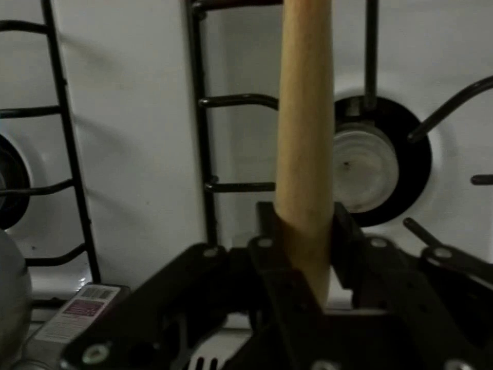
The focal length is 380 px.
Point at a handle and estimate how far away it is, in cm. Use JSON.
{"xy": [306, 113], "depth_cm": 14.7}
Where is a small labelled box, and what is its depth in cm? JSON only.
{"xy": [77, 313], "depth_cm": 27.8}
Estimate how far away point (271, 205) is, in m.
0.159
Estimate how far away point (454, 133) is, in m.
0.271
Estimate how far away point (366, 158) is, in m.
0.270
